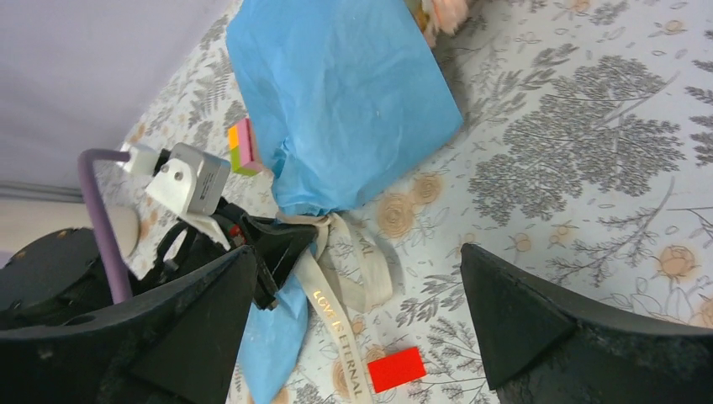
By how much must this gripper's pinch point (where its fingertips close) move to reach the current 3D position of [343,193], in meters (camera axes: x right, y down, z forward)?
(-0.013, -0.029, 0.145)

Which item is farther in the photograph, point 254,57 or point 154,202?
point 154,202

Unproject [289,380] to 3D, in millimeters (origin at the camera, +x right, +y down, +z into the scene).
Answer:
(-81, 199, 414)

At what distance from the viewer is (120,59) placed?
636 mm

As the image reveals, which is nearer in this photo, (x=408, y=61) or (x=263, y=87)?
(x=408, y=61)

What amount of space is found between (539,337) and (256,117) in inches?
12.44

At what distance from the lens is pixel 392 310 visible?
0.348 m

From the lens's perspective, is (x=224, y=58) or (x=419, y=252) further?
(x=224, y=58)

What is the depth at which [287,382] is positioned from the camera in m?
0.415

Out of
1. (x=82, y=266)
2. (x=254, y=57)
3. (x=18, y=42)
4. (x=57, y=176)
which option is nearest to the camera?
(x=82, y=266)

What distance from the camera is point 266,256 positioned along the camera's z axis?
0.328 m

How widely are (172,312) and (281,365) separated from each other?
0.349 m

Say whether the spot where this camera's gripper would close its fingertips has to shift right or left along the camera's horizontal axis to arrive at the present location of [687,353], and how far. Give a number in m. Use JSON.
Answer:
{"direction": "right", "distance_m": 0.043}

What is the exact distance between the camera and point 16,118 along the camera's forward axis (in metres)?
0.675

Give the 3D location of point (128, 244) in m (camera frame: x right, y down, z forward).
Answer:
(-0.424, 0.070, 0.659)

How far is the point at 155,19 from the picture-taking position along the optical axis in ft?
1.950

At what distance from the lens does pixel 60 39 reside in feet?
1.886

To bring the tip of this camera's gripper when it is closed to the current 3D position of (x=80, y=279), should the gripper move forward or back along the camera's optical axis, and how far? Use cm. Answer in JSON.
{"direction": "forward", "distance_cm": 4.9}

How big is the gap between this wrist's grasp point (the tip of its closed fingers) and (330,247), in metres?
0.257

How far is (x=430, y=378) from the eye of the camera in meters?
0.317

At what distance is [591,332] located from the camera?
0.209ft

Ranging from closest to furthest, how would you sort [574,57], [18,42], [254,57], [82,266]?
[82,266] → [574,57] → [254,57] → [18,42]

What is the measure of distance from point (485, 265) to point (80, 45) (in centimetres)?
75.0

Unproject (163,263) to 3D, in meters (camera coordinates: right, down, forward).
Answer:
(-0.152, 0.045, 0.280)

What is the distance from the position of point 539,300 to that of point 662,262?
218 mm

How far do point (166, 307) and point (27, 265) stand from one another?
19.0 centimetres

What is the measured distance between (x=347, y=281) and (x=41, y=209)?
53.3 centimetres
